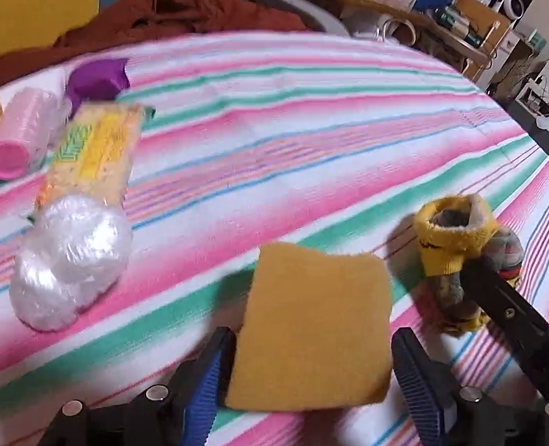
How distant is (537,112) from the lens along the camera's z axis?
5.367ft

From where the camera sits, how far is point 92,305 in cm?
11.8

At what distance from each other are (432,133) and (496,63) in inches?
79.30

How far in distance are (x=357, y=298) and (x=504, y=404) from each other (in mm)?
123

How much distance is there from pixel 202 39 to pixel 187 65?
7.6cm

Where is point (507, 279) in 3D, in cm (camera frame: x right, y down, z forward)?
(11.6, 2.6, 12.1)

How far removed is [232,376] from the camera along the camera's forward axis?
0.323ft

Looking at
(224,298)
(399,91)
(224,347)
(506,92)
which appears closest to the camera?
(224,347)

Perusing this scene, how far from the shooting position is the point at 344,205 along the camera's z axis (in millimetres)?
186

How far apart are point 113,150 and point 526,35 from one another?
9.459 ft

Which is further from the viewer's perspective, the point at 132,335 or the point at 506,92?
the point at 506,92

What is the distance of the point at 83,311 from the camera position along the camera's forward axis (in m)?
0.115

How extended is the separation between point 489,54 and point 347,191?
1790 millimetres

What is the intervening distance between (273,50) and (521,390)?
382mm

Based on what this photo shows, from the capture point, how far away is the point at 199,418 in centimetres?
7.4

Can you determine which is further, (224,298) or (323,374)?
(224,298)

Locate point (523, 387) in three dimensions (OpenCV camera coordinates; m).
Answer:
(0.150, 0.099, 0.123)

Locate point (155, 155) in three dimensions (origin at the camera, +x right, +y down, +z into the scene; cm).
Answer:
(-7.4, -4.2, 18.0)

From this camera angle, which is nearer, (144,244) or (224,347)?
(224,347)

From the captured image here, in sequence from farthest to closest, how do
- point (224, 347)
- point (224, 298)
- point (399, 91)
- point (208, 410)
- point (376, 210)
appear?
point (399, 91)
point (376, 210)
point (224, 298)
point (224, 347)
point (208, 410)

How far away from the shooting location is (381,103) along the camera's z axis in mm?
288

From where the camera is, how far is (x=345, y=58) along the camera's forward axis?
345 millimetres

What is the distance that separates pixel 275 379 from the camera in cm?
9.7
